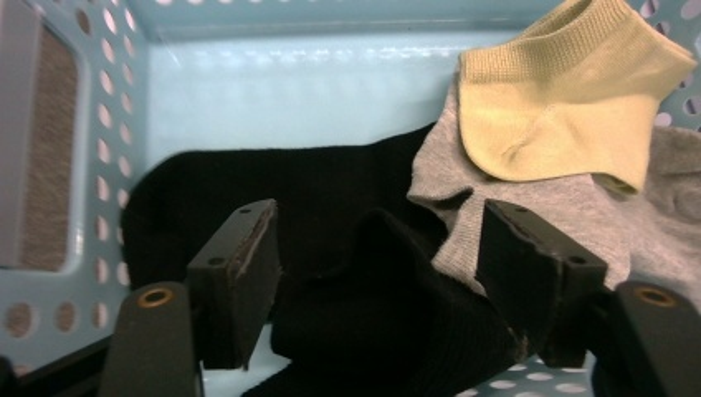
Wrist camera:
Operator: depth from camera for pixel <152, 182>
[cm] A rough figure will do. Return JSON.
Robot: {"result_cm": 15}
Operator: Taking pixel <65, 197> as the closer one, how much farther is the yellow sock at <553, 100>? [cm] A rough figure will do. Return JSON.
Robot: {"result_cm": 6}
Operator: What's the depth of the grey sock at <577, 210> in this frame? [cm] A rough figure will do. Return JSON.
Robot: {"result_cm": 15}
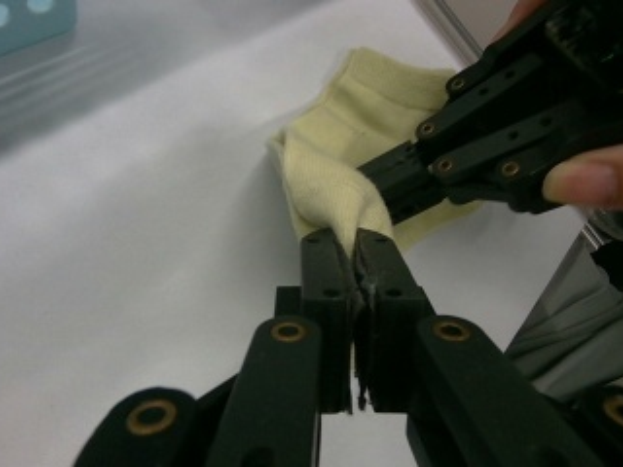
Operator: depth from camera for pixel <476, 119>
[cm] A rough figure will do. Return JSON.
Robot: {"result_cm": 16}
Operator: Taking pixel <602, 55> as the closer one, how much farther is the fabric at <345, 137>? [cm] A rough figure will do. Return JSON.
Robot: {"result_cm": 7}
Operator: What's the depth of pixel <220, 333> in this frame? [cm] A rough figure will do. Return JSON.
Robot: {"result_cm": 16}
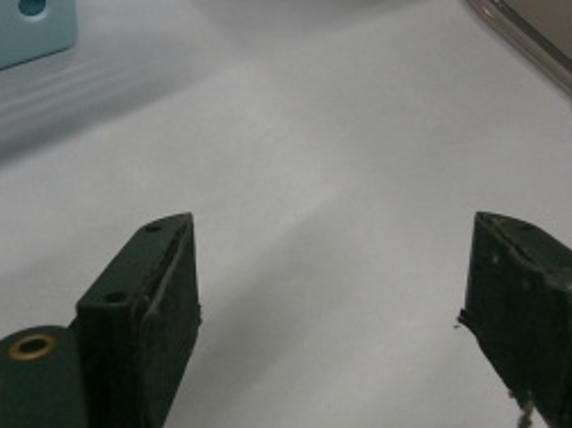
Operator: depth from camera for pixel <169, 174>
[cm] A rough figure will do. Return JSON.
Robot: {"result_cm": 16}
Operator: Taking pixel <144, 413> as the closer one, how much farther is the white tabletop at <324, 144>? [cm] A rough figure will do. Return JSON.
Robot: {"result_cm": 11}
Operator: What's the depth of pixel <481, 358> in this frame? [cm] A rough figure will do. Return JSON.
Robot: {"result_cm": 15}
